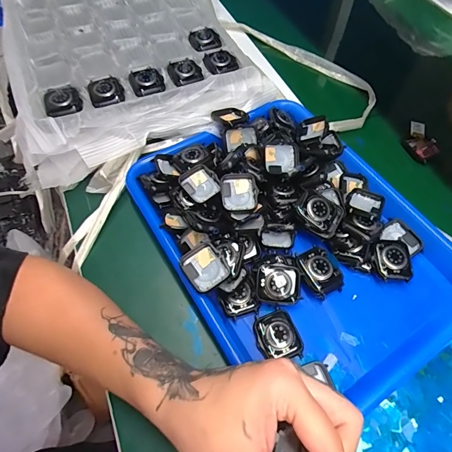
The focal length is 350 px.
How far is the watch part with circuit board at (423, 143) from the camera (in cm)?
47.2
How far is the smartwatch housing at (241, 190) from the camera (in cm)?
36.9
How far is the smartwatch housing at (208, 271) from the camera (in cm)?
33.1
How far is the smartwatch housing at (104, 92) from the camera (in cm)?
42.0
